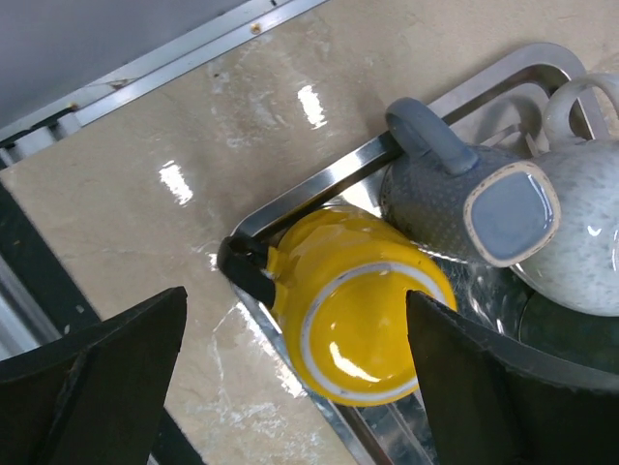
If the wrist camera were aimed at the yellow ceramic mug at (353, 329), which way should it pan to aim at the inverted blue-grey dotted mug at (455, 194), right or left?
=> right
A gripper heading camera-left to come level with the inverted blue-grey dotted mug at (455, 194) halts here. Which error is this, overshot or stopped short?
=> overshot
